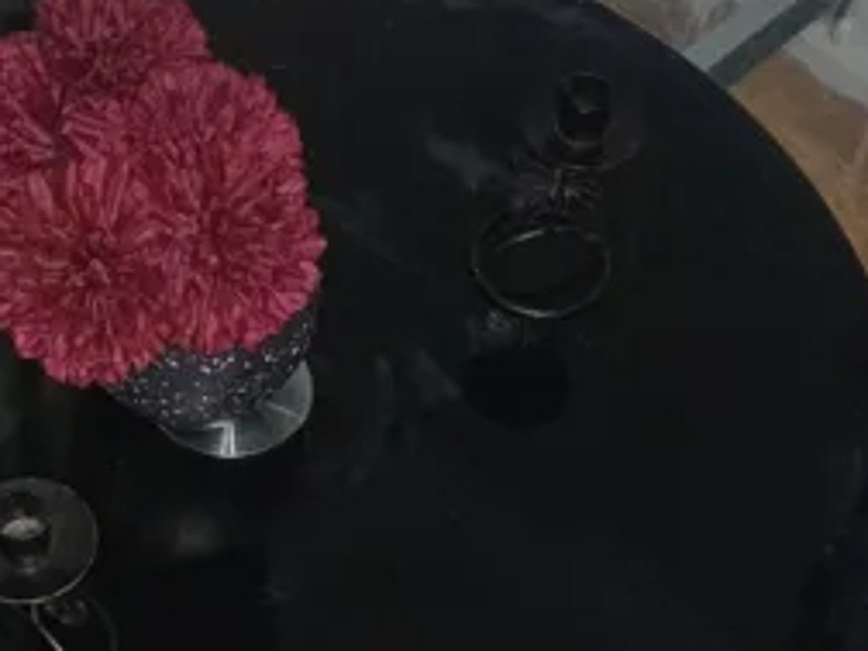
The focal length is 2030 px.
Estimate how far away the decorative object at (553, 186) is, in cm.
103.3
